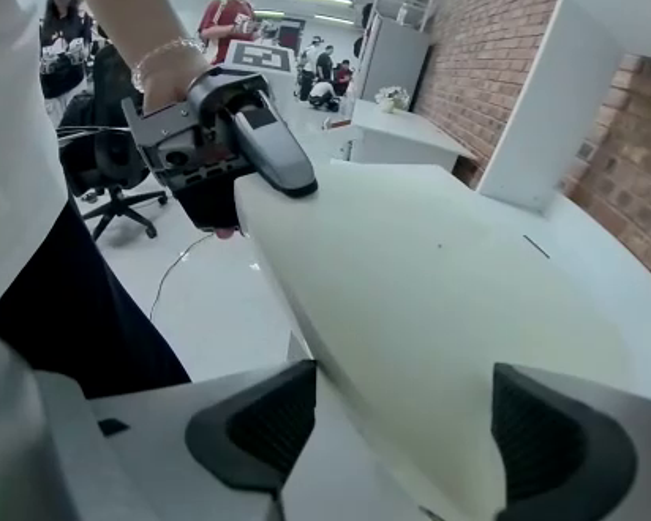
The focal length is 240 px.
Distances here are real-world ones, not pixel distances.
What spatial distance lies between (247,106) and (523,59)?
114.1 cm

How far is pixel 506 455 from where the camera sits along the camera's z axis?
52mm

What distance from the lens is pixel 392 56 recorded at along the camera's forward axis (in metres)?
1.736

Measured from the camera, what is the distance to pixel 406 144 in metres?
0.909

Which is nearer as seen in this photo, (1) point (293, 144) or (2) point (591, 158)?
(1) point (293, 144)

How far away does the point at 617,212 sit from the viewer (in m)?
0.274

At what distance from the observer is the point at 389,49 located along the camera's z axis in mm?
1699

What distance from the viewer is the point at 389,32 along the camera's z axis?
62.53 inches

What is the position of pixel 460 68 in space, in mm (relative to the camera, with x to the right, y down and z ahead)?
(785, -1263, 1092)

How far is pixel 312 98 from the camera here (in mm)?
4658

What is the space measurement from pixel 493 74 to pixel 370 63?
1.492m

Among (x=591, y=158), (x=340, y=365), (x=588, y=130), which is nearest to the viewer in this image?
(x=340, y=365)

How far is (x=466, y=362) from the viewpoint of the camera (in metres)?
0.080

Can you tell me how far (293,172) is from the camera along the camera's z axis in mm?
157

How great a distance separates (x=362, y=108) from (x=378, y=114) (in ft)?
0.523

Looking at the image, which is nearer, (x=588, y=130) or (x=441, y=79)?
(x=588, y=130)

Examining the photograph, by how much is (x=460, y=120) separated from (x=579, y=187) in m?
0.944

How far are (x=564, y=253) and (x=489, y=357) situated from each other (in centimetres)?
53.9

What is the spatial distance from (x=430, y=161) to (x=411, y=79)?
163.4 centimetres

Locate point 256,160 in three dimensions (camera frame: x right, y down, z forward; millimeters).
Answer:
(-51, -69, 165)

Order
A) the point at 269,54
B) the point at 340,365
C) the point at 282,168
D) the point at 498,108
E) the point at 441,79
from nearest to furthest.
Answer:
1. the point at 340,365
2. the point at 282,168
3. the point at 269,54
4. the point at 498,108
5. the point at 441,79

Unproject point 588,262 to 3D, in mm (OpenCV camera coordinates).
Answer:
(550, 13, 307)

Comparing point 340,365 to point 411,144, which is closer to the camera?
point 340,365
